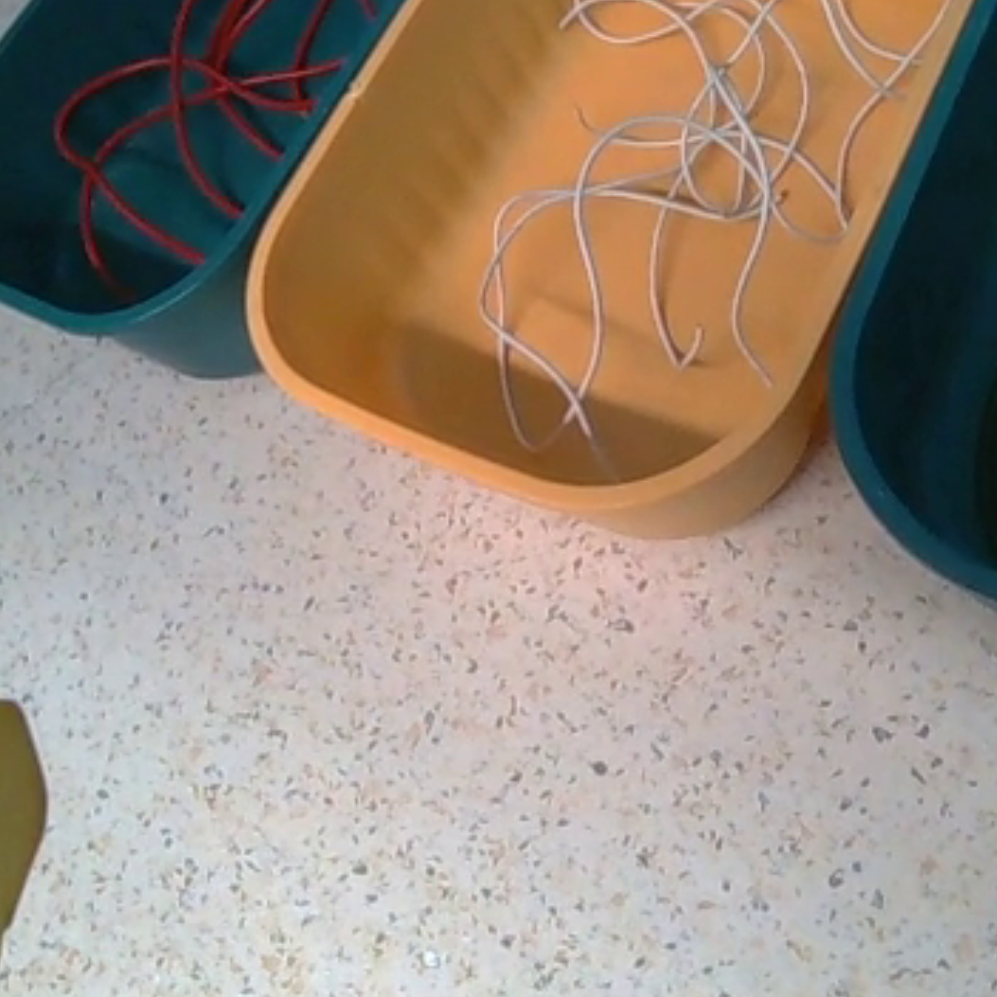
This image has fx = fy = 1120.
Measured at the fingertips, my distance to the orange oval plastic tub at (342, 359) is 253 millimetres.
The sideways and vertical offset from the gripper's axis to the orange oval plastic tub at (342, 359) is 71 millimetres left and 80 millimetres down.
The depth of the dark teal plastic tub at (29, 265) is 414 millimetres.
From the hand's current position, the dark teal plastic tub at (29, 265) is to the left.
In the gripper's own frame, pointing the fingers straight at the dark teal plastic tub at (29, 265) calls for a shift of 206 millimetres left and 85 millimetres down.
